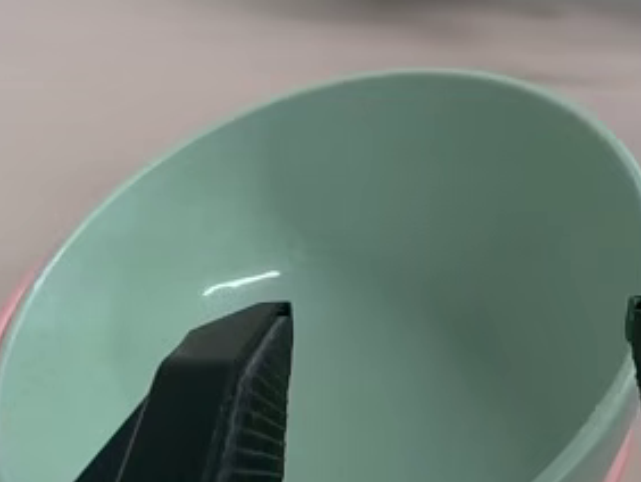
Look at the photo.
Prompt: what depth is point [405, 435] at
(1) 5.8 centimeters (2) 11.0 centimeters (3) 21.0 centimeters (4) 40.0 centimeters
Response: (3)

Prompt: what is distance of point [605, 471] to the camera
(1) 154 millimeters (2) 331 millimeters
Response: (1)

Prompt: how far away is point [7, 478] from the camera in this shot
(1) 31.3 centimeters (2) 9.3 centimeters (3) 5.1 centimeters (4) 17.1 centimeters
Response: (4)

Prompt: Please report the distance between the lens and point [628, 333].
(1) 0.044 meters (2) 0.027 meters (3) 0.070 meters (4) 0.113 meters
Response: (4)

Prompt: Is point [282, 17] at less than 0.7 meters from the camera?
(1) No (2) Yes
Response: (2)

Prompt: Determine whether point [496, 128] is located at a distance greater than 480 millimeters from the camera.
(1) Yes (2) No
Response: (2)

